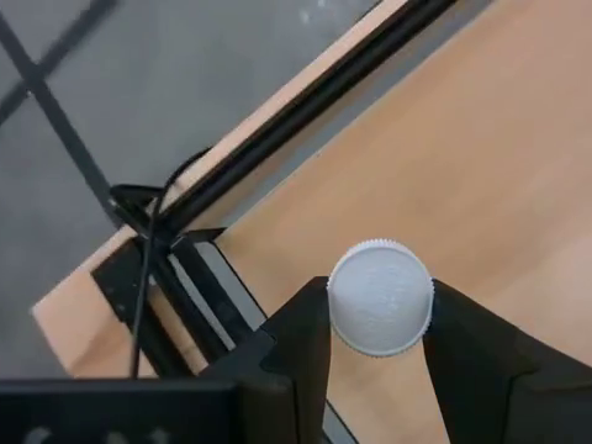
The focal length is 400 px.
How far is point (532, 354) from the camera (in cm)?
6.5
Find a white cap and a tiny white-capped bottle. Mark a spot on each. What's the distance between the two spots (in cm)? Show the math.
White cap: at (380, 323), depth ≈ 9.1 cm
Tiny white-capped bottle: at (380, 296), depth ≈ 9.1 cm
Offset across the image ≈ 0.6 cm
Depth offset = 9.1 - 9.1 = 0.0 cm
Distance = √(offset across the image² + depth offset²) = √(0.6² + 0.0²) = 0.6 cm
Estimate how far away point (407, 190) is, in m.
0.19
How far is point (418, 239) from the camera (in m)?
0.19
